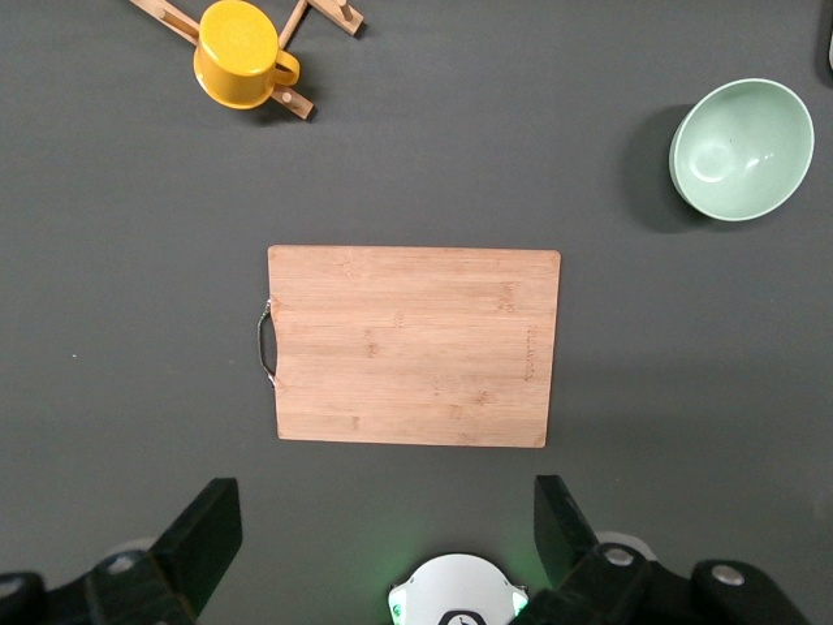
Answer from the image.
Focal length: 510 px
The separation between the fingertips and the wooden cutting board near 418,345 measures 43 centimetres.
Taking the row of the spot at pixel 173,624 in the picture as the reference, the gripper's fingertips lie above it.
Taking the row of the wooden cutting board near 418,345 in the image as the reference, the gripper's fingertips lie below it.
